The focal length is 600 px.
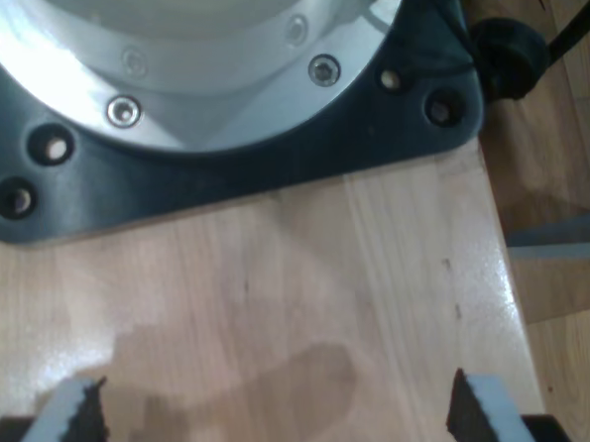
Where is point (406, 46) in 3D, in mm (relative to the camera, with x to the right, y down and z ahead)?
(30, -47, 162)

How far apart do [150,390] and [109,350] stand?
1.6 centimetres

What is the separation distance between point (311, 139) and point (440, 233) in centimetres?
5.1

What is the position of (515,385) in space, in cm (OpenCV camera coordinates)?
(6.5, 4.8, 17.9)

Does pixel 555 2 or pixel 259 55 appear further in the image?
pixel 555 2

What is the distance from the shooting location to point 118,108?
0.152 m

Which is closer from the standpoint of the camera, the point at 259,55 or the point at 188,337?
the point at 259,55

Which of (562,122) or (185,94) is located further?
(562,122)

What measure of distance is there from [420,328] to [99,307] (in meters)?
0.092

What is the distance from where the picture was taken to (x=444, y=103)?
0.180m

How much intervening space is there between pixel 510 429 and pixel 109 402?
4.37 inches

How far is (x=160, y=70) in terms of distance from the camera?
113mm

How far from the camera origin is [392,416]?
0.576ft

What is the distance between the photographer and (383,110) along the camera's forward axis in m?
0.176

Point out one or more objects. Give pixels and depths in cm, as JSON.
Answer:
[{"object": "tabletop", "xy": [321, 283], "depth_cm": 17.6}]

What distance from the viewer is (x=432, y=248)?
180 millimetres

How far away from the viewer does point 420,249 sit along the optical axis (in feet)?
0.589

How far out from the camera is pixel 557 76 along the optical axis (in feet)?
3.352
